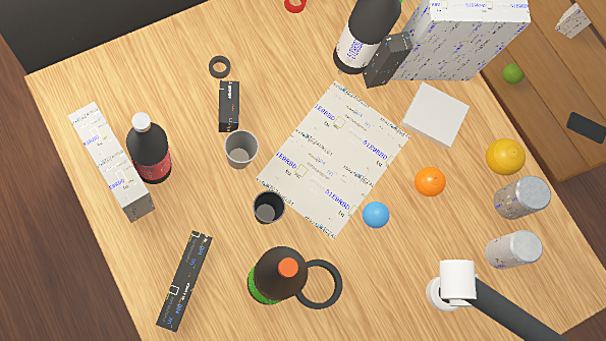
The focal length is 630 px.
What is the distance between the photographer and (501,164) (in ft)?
4.493

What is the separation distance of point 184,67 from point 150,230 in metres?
0.373

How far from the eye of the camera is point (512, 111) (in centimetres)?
253.3

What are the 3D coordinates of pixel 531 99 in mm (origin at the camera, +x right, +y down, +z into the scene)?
(901, -284, 2560)

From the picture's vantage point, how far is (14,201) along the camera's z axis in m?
2.148

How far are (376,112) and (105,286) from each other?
4.015ft

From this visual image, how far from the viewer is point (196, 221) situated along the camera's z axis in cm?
129.6

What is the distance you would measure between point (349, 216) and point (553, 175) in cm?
143.4

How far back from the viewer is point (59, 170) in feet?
7.219

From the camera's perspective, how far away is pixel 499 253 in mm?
1310

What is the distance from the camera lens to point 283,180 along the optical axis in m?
1.348

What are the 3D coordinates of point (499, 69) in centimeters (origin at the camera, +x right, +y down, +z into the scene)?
(78.5, -40.5, 257.3)

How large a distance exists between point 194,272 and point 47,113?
0.470 m

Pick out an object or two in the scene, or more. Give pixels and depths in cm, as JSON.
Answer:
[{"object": "box", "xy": [228, 106], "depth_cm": 130.3}, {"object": "bottle", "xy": [149, 150], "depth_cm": 110.2}, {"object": "cup", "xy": [268, 207], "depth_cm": 132.4}]

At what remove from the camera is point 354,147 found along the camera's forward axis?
4.571ft
